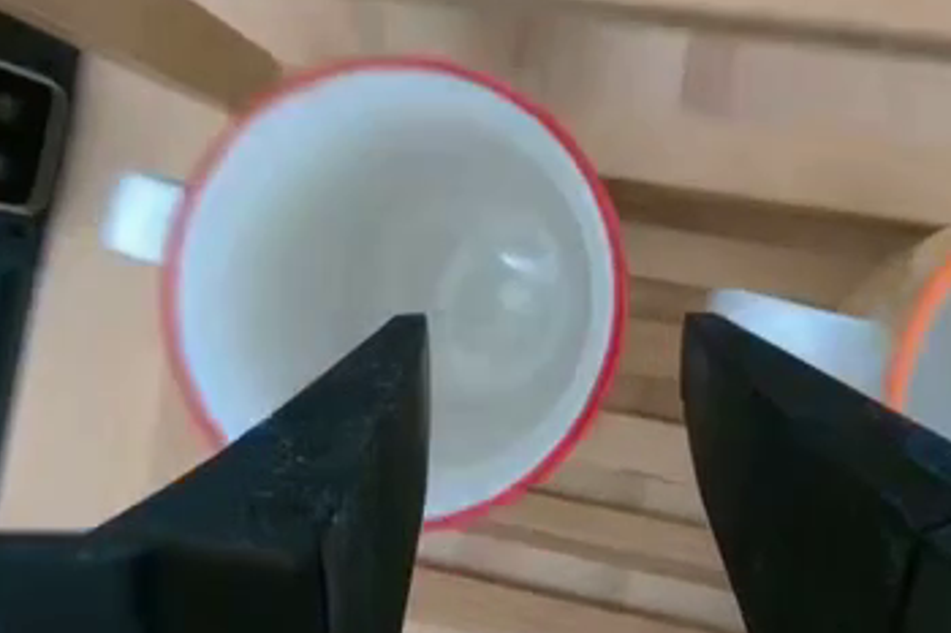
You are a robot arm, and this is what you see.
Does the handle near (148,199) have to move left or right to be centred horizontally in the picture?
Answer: Right
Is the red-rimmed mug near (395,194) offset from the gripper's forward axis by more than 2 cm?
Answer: Yes
